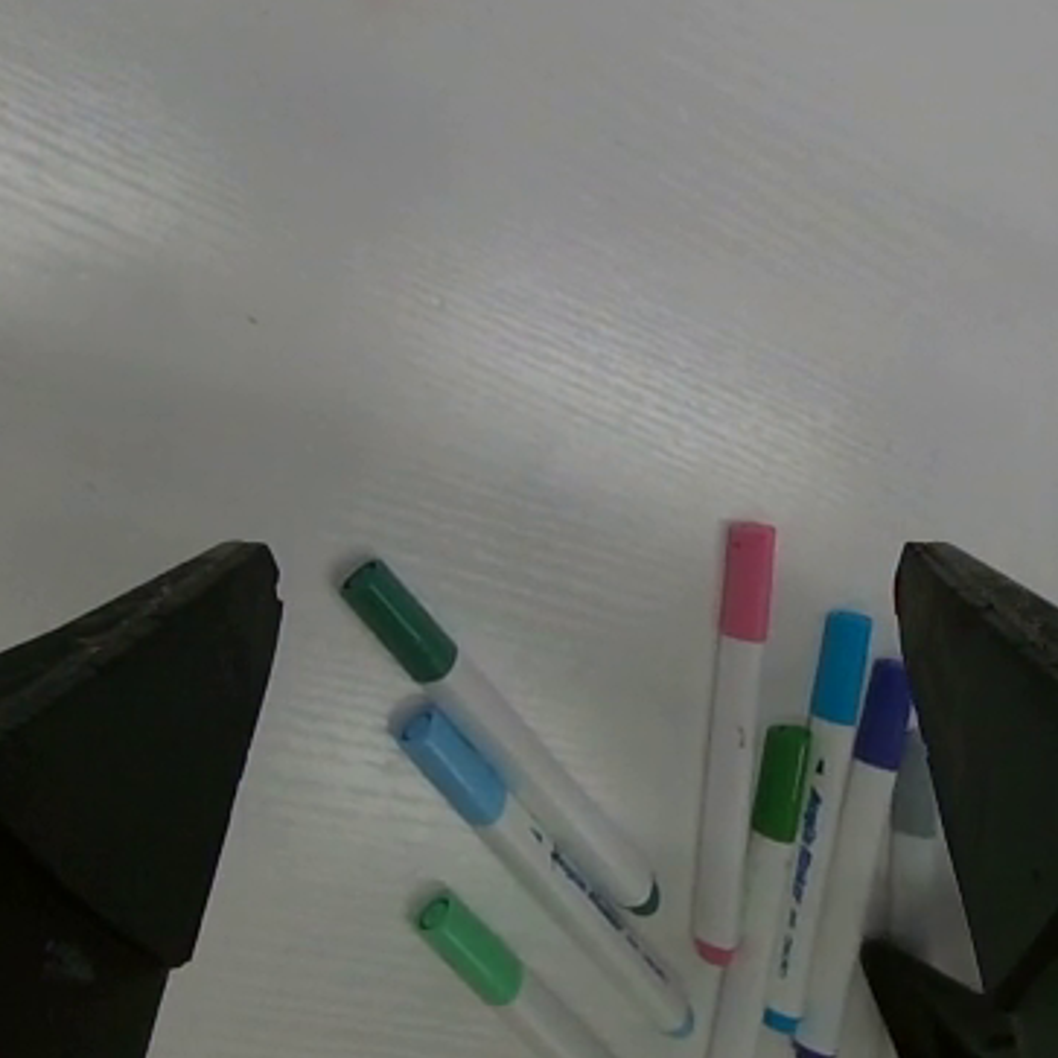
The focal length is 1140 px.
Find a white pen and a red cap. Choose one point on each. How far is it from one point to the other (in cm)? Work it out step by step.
White pen: at (435, 744), depth ≈ 26.7 cm
Red cap: at (747, 540), depth ≈ 30.1 cm
Offset across the image ≈ 8.9 cm
Depth offset = 30.1 - 26.7 = 3.4 cm
Total distance = √(offset across the image² + depth offset²) = √(8.9² + 3.4²) = 9.5 cm
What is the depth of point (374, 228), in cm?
25.5
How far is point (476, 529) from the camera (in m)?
0.27
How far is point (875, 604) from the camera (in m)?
0.33
